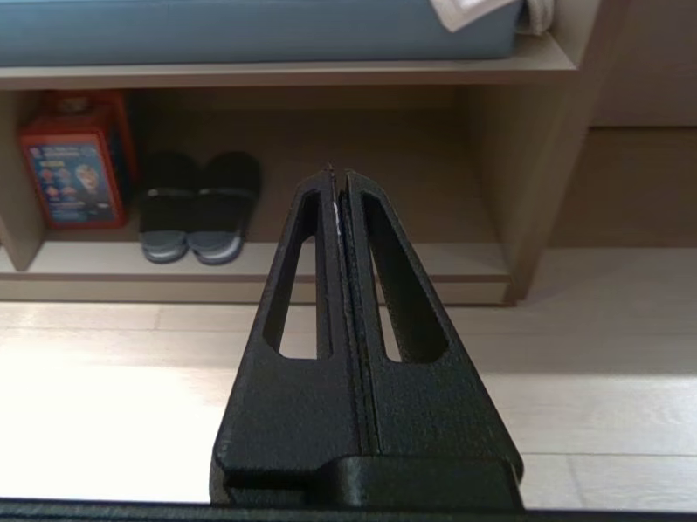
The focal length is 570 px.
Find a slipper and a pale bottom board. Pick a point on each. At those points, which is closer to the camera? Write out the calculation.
Slipper: at (230, 175), depth ≈ 104.8 cm
Pale bottom board: at (660, 366), depth ≈ 84.4 cm
Compare the depths: 84.4 < 104.8
Closer: pale bottom board
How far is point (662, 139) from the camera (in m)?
1.239
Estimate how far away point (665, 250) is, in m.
1.014
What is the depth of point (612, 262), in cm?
99.8
